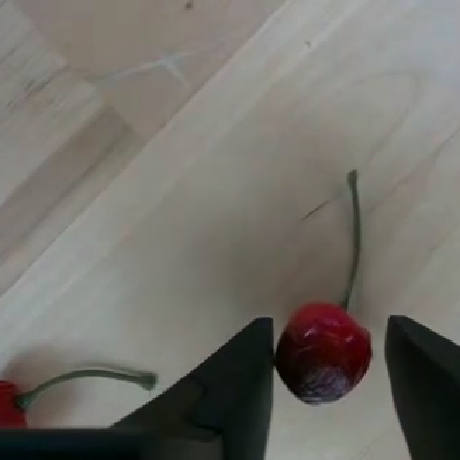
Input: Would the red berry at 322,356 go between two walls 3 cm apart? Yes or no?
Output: yes
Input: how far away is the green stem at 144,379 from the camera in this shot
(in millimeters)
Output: 104 mm
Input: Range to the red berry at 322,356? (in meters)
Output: 0.092 m
